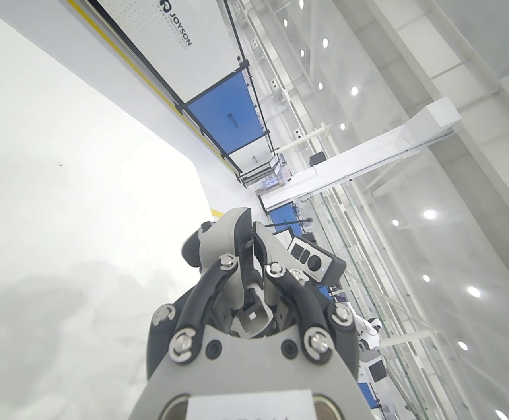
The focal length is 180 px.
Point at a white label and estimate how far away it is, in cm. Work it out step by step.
Location: (283, 404)
Edge pixels: (188, 404), (313, 404)
Size in pixels = 313 - 188 = 125 px
True size ≈ 3.3 cm
Distance from the camera = focal length * true size / size in pixels = 180 * 3.3 / 125 = 4.8 cm
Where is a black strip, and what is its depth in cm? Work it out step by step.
Location: (244, 65)
Edge pixels: (179, 109), (248, 62)
Size in pixels = sqrt((248 - 179)^2 + (109 - 62)^2) = 83 px
True size ≈ 99.4 cm
Distance from the camera = focal length * true size / size in pixels = 180 * 99.4 / 83 = 215.6 cm
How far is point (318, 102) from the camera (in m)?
4.47
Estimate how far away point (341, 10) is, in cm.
319.1
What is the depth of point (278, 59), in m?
4.58
